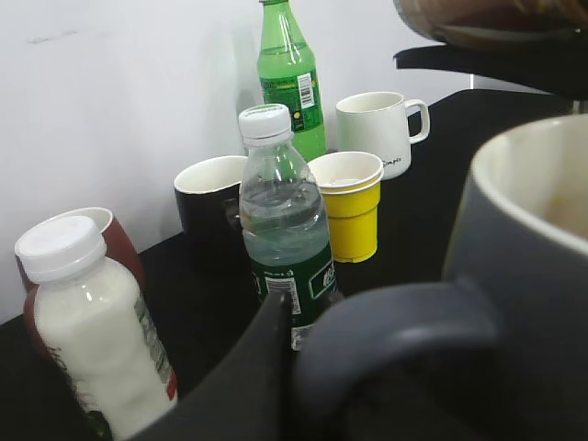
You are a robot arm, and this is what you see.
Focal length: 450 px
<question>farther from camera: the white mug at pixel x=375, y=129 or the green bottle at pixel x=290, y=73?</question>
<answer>the white mug</answer>
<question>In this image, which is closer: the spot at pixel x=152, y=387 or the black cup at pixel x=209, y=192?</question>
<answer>the spot at pixel x=152, y=387</answer>
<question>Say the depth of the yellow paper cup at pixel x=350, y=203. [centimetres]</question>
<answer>38.0 centimetres</answer>
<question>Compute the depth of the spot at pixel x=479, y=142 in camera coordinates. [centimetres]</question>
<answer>60.0 centimetres</answer>
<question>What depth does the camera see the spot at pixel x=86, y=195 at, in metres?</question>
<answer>0.441 metres</answer>
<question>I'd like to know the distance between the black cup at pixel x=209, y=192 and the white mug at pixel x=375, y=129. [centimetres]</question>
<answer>23.3 centimetres</answer>
